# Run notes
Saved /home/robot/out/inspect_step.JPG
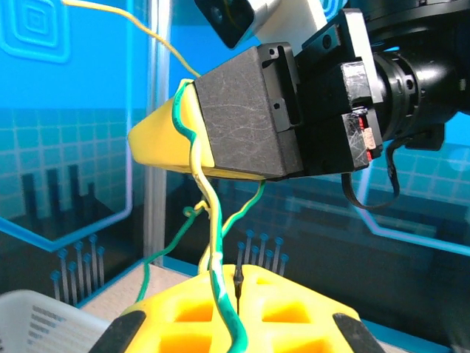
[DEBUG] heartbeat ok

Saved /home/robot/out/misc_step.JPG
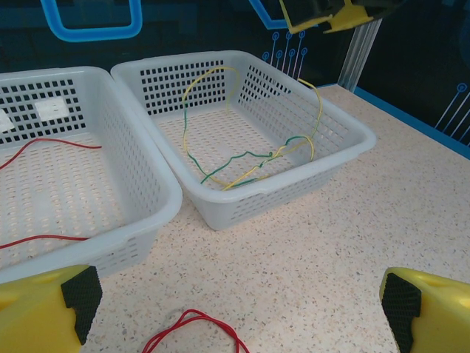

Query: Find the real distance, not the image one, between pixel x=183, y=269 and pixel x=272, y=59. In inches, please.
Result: Pixel x=183, y=269 and pixel x=272, y=59 are 19.7 inches apart.
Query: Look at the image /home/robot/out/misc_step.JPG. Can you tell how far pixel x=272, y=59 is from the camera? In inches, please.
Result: Seen from the camera, pixel x=272, y=59 lies at a depth of 25.0 inches.
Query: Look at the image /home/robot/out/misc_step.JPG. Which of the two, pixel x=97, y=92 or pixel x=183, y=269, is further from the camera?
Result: Of pixel x=97, y=92 and pixel x=183, y=269, the camera is farther from pixel x=97, y=92.
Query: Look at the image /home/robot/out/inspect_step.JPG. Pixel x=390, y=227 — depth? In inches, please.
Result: The estimated depth of pixel x=390, y=227 from the camera is 23.0 inches.
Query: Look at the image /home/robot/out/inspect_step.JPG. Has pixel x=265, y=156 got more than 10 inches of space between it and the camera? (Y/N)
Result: N.
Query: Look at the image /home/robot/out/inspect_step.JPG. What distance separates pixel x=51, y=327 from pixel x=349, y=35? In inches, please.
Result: The distance separating pixel x=51, y=327 and pixel x=349, y=35 is roughly 21.8 inches.
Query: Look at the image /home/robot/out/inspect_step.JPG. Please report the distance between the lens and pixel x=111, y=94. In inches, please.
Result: The distance between the lens and pixel x=111, y=94 is 23.5 inches.
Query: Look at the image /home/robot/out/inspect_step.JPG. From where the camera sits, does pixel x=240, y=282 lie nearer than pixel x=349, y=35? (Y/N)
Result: Y.
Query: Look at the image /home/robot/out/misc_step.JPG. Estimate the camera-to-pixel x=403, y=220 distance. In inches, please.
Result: Pixel x=403, y=220 appears at a camera distance of 16.0 inches.
